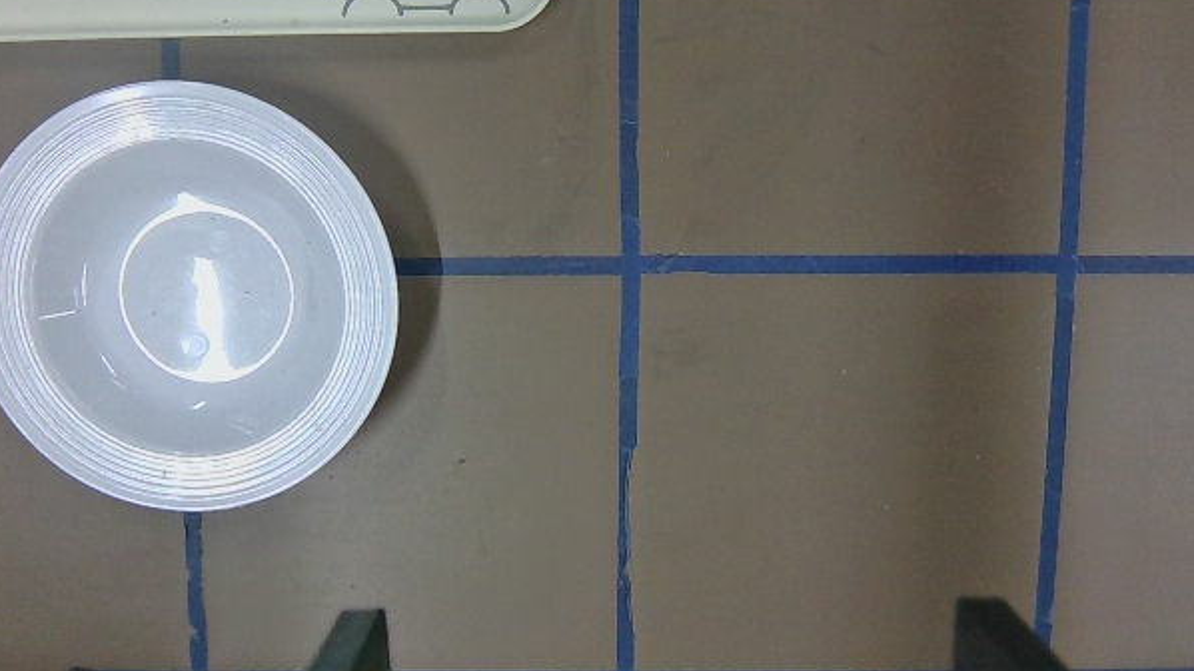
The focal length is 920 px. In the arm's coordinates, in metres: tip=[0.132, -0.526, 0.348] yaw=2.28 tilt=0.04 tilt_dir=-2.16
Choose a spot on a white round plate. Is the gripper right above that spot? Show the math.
White round plate: pixel (182, 280)
Where the gripper would land: (628, 360)
Error right in the picture ≈ -0.238 m
Error up in the picture ≈ 0.049 m
Picture right, in the arm's axes = (cos(yaw), sin(yaw)) = (cos(2.28), sin(2.28)) = (-0.651, 0.759)
Picture up, in the arm's axes = (-sin(yaw), cos(yaw)) = (-0.759, -0.651)
Move = error right × picture right + error up × picture up = -0.238 × (-0.651, 0.759) + 0.049 × (-0.759, -0.651) = (0.118, -0.213) m
New position = tip + move = (0.132, -0.526) + (0.118, -0.213) = (0.250, -0.739) m
Length of the move = √(0.118² + (-0.213)²) = 0.244 m
Lined up (within 0.02 m)? 0.244 ≥ 0.02, so no
